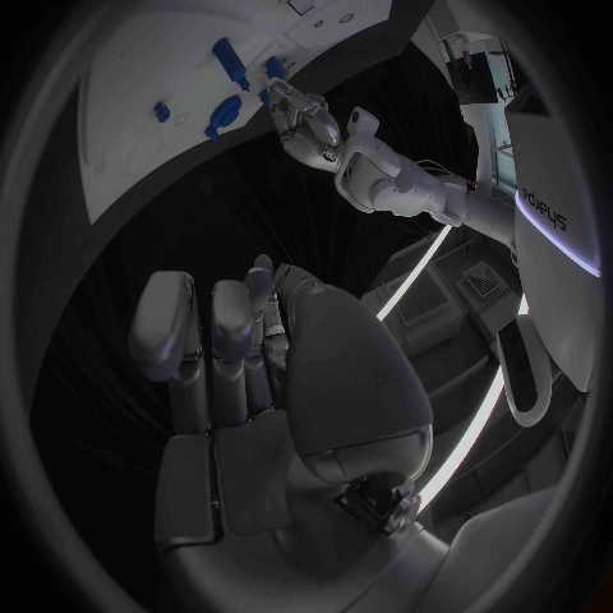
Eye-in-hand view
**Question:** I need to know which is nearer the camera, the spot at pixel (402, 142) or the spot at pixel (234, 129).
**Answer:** spot at pixel (234, 129)

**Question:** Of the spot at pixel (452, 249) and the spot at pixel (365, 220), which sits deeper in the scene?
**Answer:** spot at pixel (452, 249)

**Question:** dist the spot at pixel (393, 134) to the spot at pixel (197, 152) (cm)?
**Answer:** 109.9

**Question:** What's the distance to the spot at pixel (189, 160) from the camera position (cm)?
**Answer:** 26.7

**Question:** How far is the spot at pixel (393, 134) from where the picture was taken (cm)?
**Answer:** 76.9

